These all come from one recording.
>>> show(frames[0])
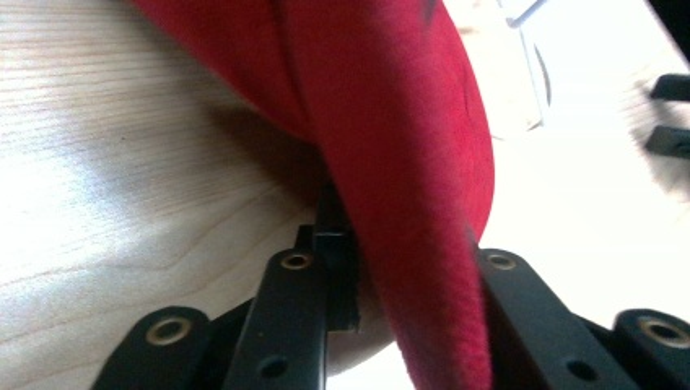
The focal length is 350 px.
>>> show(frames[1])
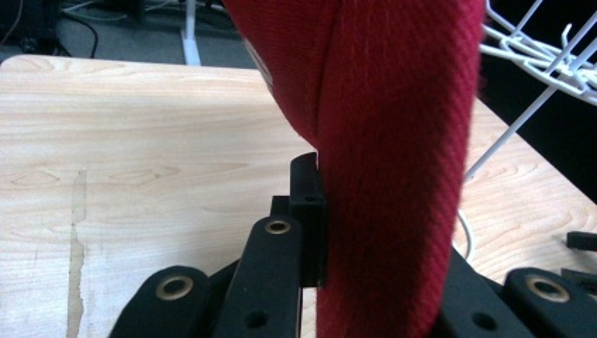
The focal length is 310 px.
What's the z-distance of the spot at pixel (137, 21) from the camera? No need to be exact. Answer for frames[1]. Approx. 146 centimeters.
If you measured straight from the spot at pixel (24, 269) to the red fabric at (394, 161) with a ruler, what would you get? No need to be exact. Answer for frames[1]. Approx. 27 centimeters.
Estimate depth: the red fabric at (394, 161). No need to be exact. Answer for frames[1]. Approx. 6 centimeters.
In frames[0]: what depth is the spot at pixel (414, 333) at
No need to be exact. Approx. 7 centimeters.
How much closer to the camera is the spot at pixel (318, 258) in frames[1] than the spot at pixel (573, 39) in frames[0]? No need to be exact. 21 centimeters.
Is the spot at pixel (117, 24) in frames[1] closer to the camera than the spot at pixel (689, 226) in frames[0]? No.
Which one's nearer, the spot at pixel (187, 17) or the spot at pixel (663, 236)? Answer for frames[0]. The spot at pixel (187, 17).
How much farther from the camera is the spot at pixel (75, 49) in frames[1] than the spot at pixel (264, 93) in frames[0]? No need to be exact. 113 centimeters.
